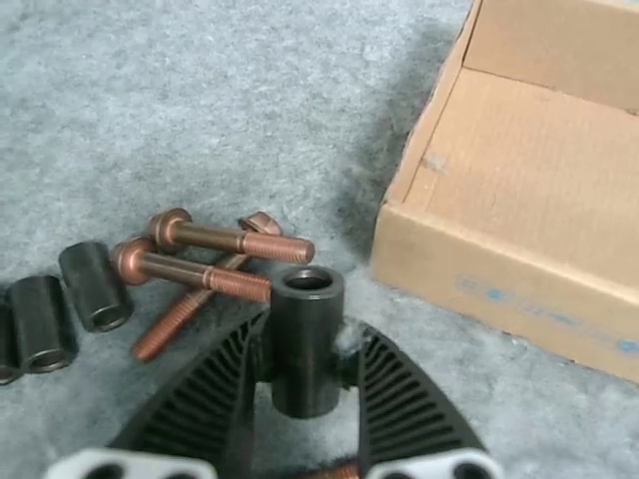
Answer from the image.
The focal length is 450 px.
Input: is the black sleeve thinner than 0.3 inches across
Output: No
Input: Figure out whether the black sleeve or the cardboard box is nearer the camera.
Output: black sleeve
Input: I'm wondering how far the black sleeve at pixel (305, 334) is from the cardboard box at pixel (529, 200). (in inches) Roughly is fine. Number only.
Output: 6
